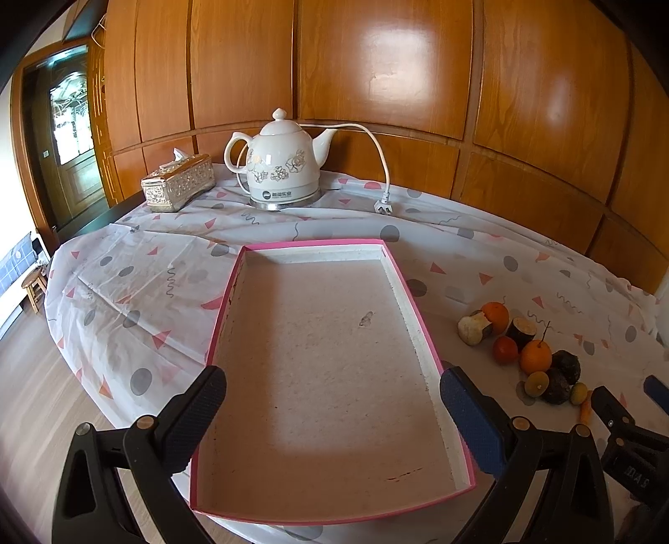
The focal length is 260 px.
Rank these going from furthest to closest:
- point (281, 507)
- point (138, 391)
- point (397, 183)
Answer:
point (397, 183) > point (138, 391) > point (281, 507)

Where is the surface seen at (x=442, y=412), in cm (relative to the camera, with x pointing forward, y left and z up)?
(17.5, -8.8, -9.6)

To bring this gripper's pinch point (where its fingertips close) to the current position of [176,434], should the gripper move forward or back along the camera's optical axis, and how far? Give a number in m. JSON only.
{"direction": "back", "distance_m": 0.070}

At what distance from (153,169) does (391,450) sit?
1.134 meters

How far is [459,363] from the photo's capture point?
224mm

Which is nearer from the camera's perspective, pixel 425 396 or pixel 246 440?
pixel 246 440

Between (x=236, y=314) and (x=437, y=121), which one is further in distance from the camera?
(x=437, y=121)

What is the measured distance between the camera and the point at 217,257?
34.7 centimetres

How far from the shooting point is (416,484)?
139 mm

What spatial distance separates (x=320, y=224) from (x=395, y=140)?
26.3 cm

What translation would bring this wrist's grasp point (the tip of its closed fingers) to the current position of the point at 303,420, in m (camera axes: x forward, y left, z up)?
(0.050, 0.022, -0.064)

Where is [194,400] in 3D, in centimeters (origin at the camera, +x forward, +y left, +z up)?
(7.6, 4.9, -3.8)

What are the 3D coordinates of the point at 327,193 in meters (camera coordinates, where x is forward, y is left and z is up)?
(0.521, 0.011, 0.209)

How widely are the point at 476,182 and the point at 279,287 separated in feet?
1.448

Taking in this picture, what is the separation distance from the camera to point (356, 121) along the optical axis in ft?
1.485

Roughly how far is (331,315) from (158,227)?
1.403ft

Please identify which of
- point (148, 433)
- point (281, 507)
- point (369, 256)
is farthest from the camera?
point (369, 256)

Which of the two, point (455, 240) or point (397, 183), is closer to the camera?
point (455, 240)

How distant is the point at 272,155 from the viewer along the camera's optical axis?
0.402 meters

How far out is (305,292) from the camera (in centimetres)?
28.9

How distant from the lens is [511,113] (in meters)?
0.305

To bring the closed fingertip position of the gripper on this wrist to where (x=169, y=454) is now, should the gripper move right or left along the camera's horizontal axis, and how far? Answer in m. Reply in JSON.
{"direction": "left", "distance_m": 0.049}

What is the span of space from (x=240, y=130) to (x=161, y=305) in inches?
20.93

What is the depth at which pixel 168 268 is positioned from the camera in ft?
1.083

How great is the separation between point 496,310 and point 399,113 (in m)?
0.413

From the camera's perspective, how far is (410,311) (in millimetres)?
243

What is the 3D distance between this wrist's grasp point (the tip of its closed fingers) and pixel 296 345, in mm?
110
